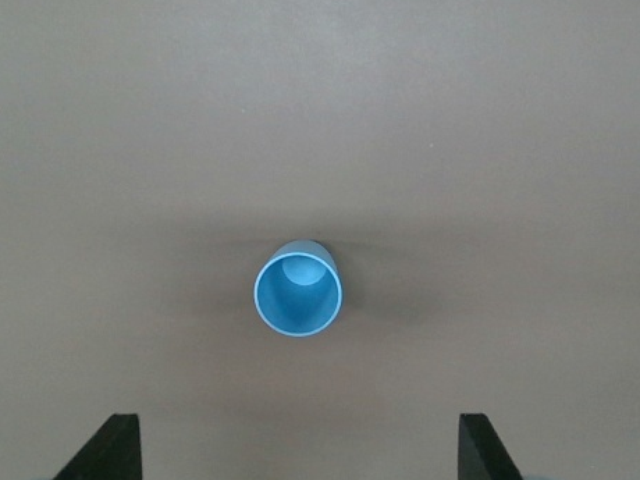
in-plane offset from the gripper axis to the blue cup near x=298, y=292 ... Left: 3.0 centimetres, then down: 5.1 centimetres.
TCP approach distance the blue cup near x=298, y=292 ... 41.6 centimetres.
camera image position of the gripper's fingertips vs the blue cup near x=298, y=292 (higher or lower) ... Lower.
